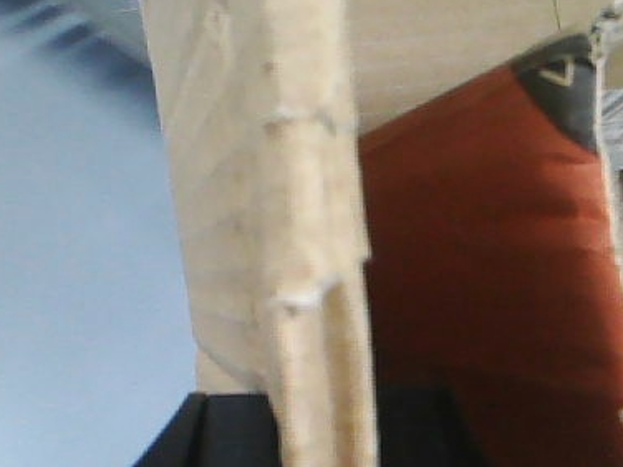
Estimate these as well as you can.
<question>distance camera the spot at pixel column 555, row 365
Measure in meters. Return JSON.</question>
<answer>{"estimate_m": 0.143}</answer>
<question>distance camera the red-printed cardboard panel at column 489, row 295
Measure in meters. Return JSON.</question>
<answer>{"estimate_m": 0.162}</answer>
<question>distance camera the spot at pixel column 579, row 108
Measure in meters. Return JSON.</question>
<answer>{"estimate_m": 0.131}</answer>
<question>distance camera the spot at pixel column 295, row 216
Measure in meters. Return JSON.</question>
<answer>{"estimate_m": 0.078}</answer>
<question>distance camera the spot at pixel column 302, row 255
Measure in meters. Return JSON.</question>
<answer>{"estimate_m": 0.078}</answer>
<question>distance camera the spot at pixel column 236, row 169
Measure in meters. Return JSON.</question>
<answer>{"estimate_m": 0.098}</answer>
